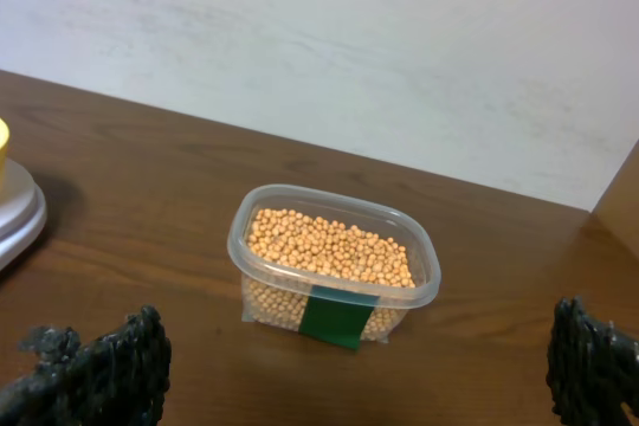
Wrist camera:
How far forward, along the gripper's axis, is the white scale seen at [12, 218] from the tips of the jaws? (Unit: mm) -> Approx. 162 millimetres.
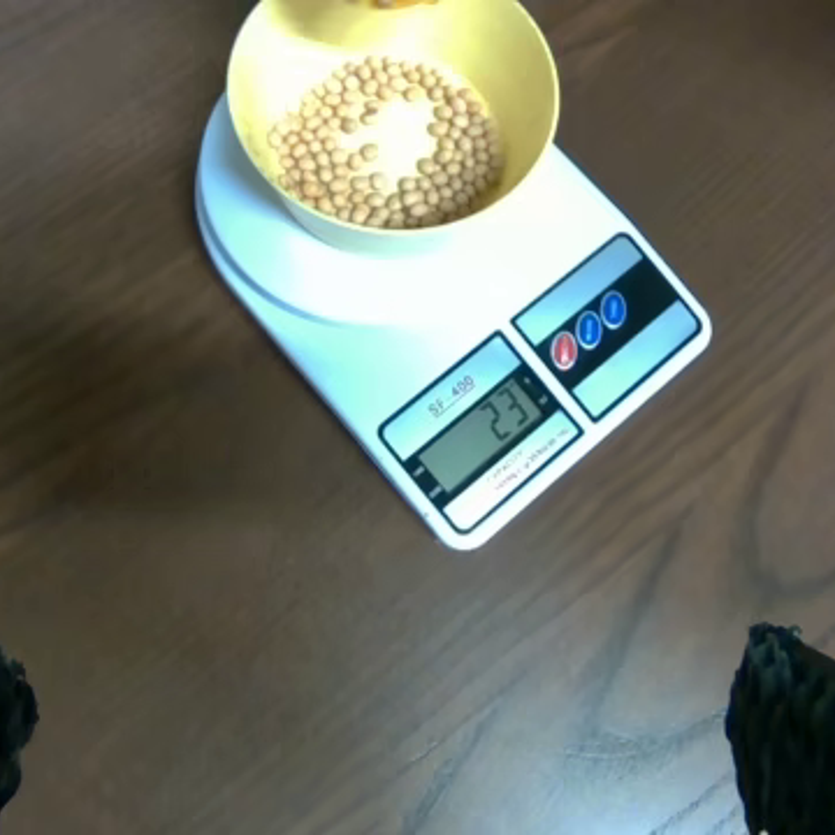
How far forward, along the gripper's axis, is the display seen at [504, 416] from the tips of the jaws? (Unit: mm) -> Approx. 205 millimetres.
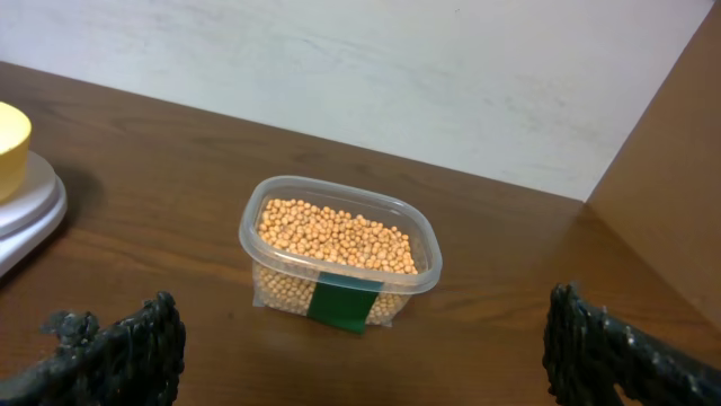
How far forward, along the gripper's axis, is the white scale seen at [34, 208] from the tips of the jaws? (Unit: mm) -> Approx. 162 millimetres.
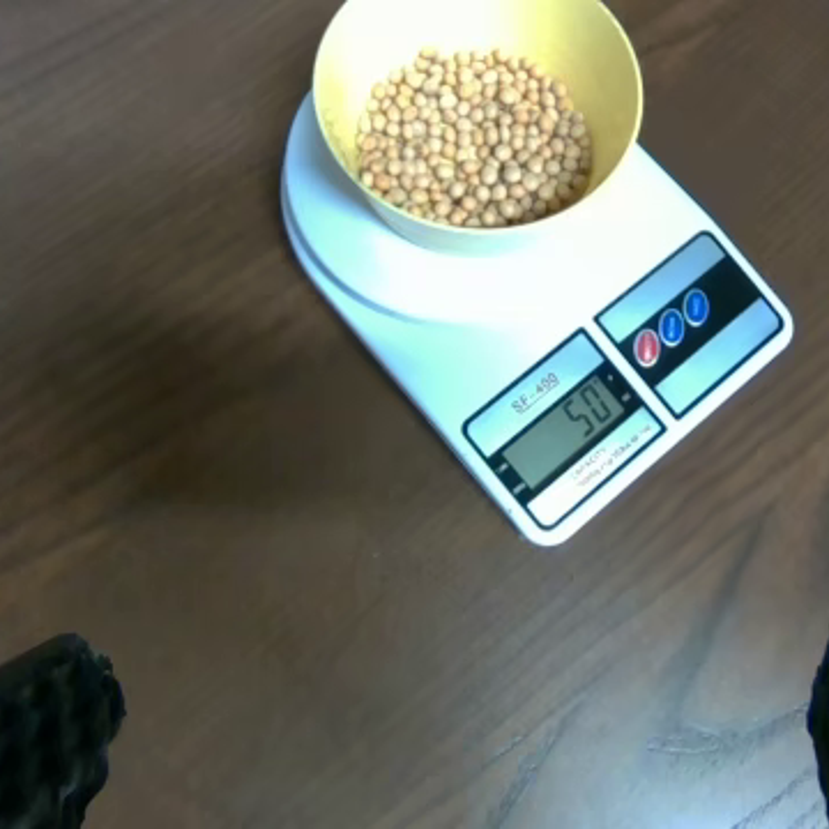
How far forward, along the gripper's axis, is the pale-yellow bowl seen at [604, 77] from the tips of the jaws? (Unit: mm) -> Approx. 247 millimetres.
